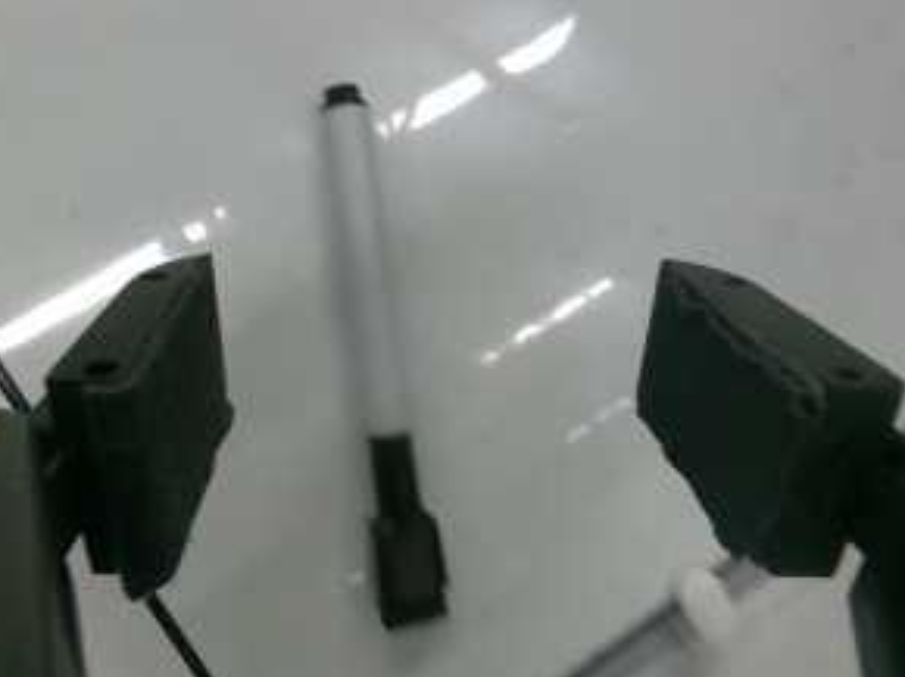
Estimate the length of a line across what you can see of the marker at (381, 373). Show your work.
Physical span ≈ 12.4 cm
Endpoints: (341, 84), (417, 622)
Apparent span = √((417 - 341)² + (622 - 84)²) = 543 px
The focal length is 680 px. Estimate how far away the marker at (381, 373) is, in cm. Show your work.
Distance = focal length × physical span / apparent span = 680 × 12.4 / 543 = 15.5 cm
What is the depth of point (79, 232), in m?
0.139
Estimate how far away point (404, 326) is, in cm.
15.6
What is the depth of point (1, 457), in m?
0.070
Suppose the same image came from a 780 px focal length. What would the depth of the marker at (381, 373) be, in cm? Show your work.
Distance = focal length × physical span / apparent span = 780 × 12.4 / 543 = 17.8 cm
